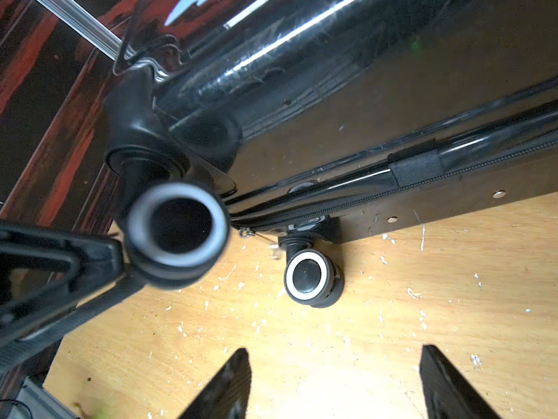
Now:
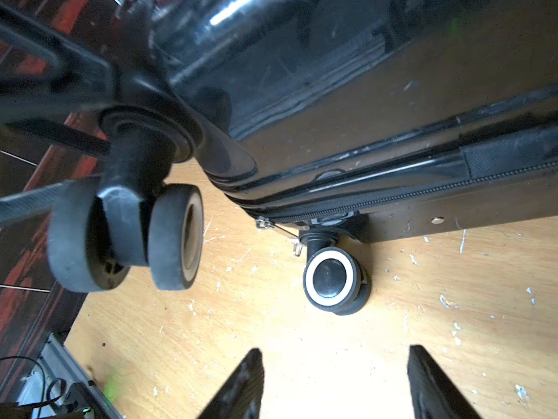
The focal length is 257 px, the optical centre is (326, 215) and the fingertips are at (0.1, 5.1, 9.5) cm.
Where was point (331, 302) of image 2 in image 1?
[309, 296]
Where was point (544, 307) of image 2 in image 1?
[488, 288]
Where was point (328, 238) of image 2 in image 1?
[304, 242]
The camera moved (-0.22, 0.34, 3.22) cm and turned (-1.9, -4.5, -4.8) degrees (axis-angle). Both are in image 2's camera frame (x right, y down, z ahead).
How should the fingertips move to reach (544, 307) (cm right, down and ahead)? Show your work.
Match in image 1: (488, 288)
Lens distortion: small
With the camera's turn undone = (488, 288) rotated by (1.9, 4.5, 4.8) degrees = (509, 297)
Parallax in x = 509 - 544 = -35 px
Pixels from centre = 509 - 326 = 183 px
Depth = (focal length * move right - pixels from centre * move ahead) / parallax = (257 * (-0.22) - 183 * 3.22) / (-35) = (-56.54 - 589.26) / (-35) = -645.8 / (-35) = 18.5 cm
Right of the camera ~ 15.7 cm
Down from the camera ~ 6.2 cm
Offset = (right, down, depth) - fingertips = (15.7, 6.2, 18.5) - (0.1, 5.1, 9.5) = (15.6, 1.1, 9.0) cm
Between the fingers? no
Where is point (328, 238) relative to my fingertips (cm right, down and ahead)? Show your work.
Match in image 1: (304, 242)
Lens distortion: small
With the camera's turn undone = (304, 242) rotated by (1.9, 4.5, 4.8) degrees = (322, 232)
Parallax in x = 322 - 328 = -6 px, too small to triangulate
Depth ~ 25.0 cm
Right of the camera = (x - centre x) * depth / focal length = (328 - 326) * 25.0 / 257 = 0.2 cm
Down from the camera = (y - centre y) * depth / focal length = (238 - 215) * 25.0 / 257 = 2.2 cm
Offset = (right, down, depth) - fingertips = (0.2, 2.2, 25.0) - (0.1, 5.1, 9.5) = (0.1, -2.9, 15.5) cm
Between the fingers? no
